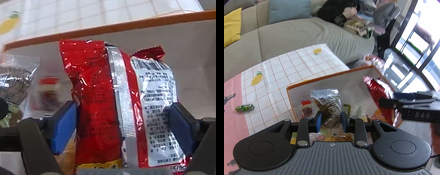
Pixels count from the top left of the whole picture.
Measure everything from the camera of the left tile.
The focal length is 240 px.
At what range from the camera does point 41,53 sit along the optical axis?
32.6cm

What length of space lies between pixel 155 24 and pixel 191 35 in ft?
0.165

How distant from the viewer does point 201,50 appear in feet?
1.043

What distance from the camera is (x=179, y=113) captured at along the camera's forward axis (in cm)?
11.7

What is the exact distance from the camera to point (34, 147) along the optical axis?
2.99 inches

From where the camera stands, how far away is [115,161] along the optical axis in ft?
0.408

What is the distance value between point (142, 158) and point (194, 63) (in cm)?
25.5

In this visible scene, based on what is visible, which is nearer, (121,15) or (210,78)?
(210,78)

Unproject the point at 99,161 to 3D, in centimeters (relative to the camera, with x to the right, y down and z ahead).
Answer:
(-0.5, 3.9, 12.7)

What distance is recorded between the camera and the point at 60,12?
0.506 meters

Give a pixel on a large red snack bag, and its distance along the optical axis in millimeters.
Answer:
(125, 100), 130 millimeters

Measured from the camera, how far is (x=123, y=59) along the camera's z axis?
0.467 feet

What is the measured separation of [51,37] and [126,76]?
193 mm

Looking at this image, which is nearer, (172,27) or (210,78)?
(172,27)

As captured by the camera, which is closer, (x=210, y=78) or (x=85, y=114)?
(x=85, y=114)

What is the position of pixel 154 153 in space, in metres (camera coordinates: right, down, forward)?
(0.024, 0.036, 0.128)

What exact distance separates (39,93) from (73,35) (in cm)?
11.0

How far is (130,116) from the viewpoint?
128 mm
